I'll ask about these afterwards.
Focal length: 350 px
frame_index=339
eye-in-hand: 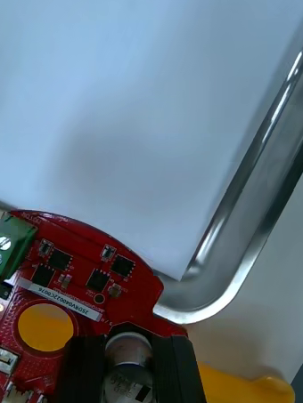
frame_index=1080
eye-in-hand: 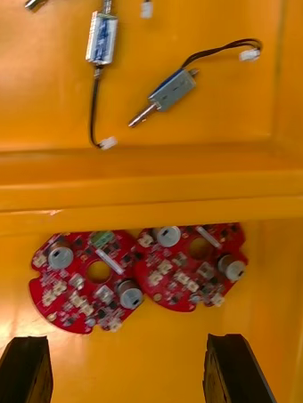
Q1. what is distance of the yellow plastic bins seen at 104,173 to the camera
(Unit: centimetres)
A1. 20.2

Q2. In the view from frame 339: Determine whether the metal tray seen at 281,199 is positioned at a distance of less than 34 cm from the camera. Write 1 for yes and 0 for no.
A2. 1

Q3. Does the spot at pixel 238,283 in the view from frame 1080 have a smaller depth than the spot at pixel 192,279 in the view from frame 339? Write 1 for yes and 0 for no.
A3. 0

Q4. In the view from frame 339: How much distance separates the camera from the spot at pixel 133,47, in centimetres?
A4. 20.9

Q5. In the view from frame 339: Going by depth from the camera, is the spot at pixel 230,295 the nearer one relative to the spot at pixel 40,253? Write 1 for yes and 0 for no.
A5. 0

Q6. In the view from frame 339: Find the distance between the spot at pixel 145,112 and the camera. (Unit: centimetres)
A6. 22.0

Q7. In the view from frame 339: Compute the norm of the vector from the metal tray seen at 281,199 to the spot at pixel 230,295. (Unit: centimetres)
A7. 6.9

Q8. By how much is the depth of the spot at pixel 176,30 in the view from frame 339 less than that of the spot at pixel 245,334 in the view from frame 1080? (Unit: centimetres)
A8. 11.2

